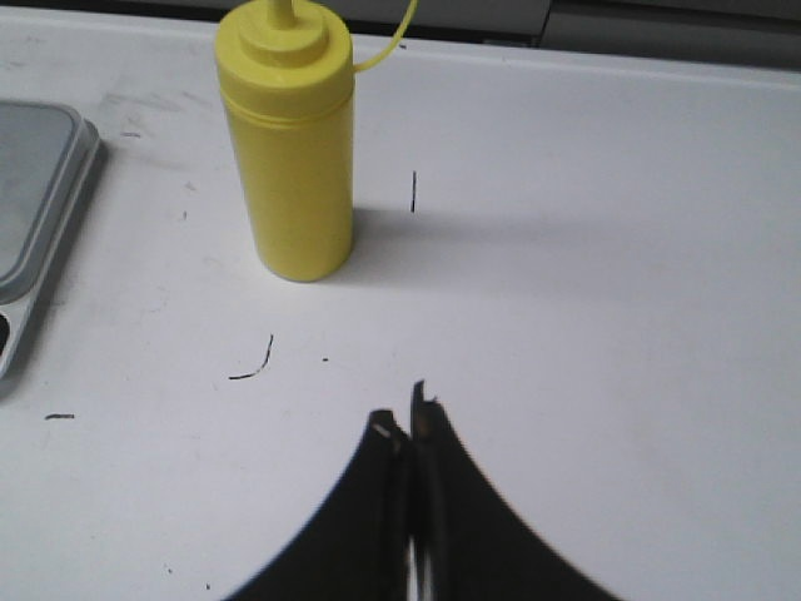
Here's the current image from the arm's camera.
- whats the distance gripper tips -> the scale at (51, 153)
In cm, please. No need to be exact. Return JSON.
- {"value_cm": 37}
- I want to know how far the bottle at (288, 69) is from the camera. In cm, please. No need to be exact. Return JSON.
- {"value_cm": 27}
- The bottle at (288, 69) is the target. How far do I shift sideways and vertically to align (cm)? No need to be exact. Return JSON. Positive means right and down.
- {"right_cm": -5, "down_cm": -6}
